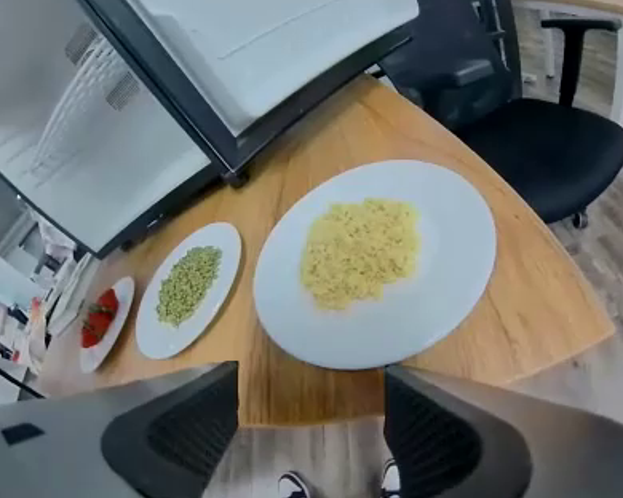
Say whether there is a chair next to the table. Yes, there is.
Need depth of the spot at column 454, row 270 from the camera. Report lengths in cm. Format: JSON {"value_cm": 11.3}
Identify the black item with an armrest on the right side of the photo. It is an office chair.
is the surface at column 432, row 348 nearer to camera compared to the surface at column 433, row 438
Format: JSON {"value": false}
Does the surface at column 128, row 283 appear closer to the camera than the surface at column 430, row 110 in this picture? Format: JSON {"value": true}
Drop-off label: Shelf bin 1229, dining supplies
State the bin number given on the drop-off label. 1229
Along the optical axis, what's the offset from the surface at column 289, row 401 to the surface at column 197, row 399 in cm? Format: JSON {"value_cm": -6.1}
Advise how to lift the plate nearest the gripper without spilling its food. Grip the rim and keep it level.
